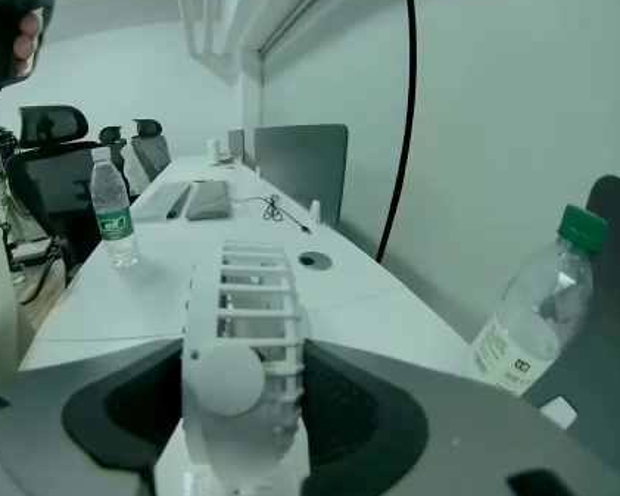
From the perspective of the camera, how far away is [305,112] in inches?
45.18

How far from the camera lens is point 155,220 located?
0.519 metres

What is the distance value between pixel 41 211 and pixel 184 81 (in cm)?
247.6

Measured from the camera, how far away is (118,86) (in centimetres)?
164.3

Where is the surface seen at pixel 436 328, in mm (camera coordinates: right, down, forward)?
(188, 116, 313)

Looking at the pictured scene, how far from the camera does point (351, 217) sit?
0.951 meters

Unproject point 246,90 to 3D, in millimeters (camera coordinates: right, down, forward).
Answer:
(-513, -1462, 1710)

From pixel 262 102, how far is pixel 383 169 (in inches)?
65.38

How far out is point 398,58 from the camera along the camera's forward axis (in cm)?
56.5

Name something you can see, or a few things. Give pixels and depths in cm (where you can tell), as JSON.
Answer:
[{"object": "green-capped bottle", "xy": [535, 306]}, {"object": "fan", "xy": [237, 358], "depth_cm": 6.8}]

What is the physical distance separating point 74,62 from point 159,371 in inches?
152.57

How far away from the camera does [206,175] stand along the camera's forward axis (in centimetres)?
107.9

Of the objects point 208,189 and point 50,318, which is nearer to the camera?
point 50,318

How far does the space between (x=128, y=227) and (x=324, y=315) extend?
14.27 inches

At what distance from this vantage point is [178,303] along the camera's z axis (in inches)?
11.14

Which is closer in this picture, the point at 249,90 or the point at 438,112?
the point at 438,112

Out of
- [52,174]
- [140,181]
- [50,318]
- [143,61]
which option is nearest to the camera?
[50,318]

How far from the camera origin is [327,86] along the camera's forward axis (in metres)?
0.917
